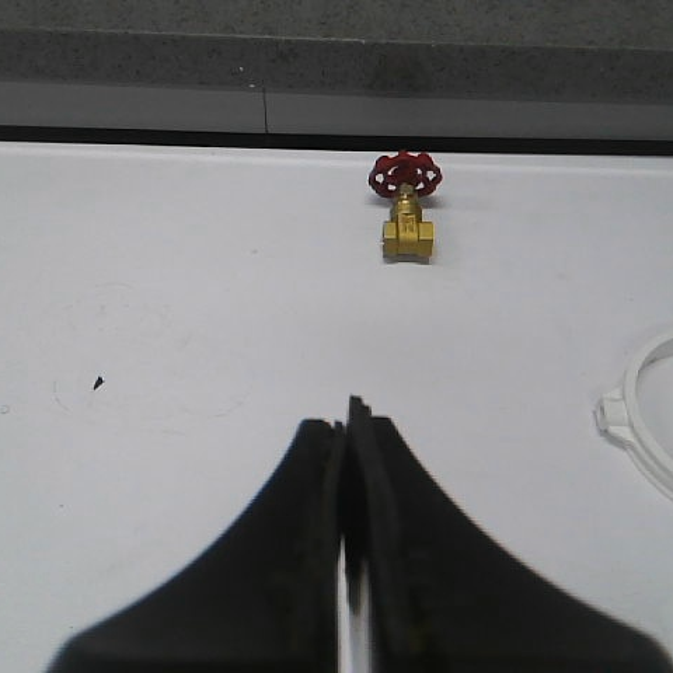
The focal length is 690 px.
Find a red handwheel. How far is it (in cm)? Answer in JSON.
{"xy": [415, 168], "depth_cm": 49.0}
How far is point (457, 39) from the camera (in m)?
0.485
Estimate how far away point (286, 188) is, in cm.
52.3
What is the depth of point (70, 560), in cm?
34.0
